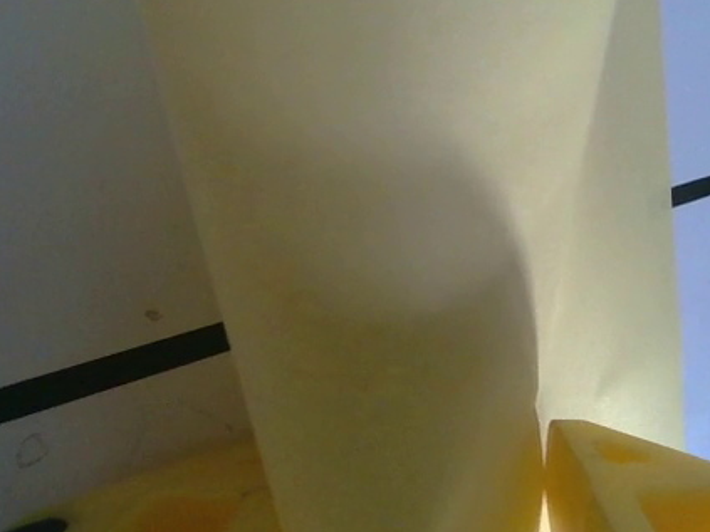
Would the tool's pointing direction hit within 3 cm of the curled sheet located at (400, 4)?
No
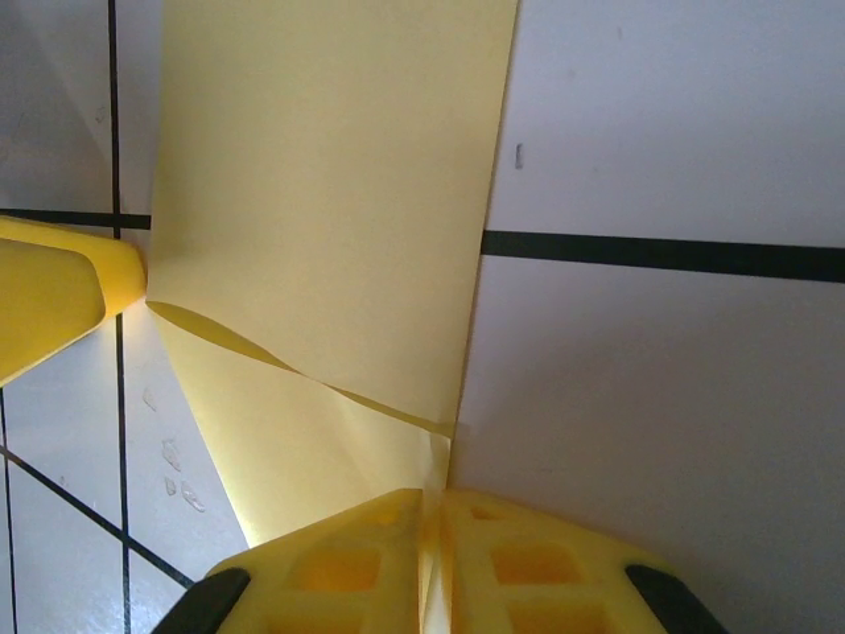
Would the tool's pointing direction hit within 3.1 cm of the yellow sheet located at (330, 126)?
No
